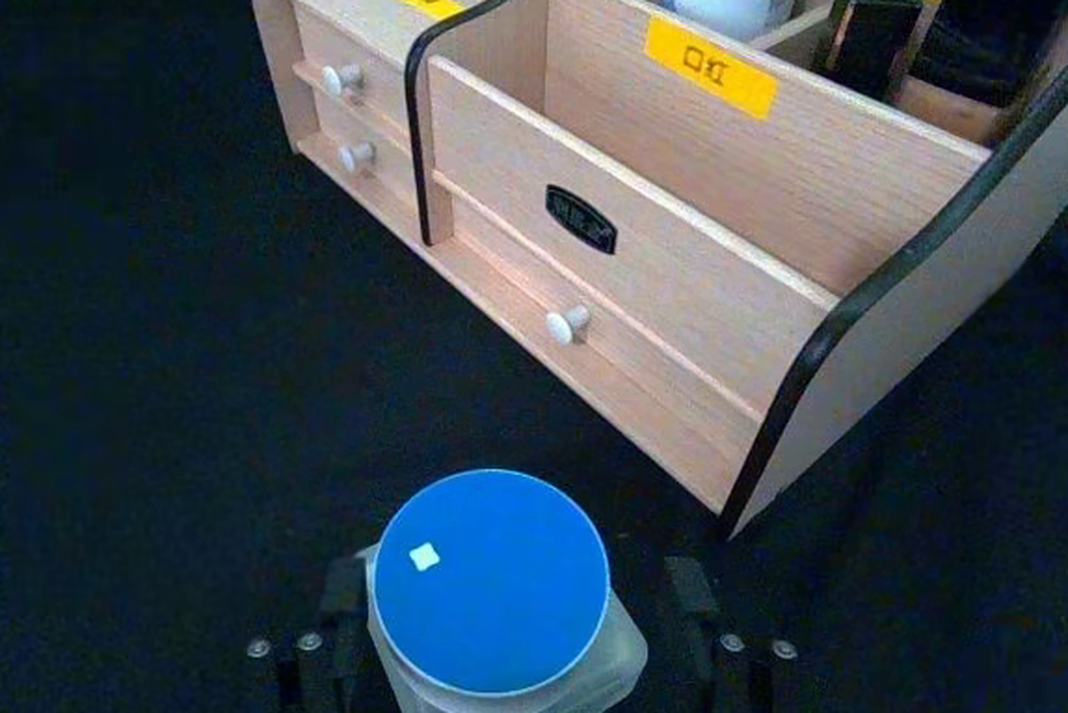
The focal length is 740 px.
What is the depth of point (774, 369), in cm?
19.1
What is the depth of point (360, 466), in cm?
25.2
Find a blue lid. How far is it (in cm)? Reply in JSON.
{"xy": [492, 572], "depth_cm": 16.6}
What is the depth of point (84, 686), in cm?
20.7
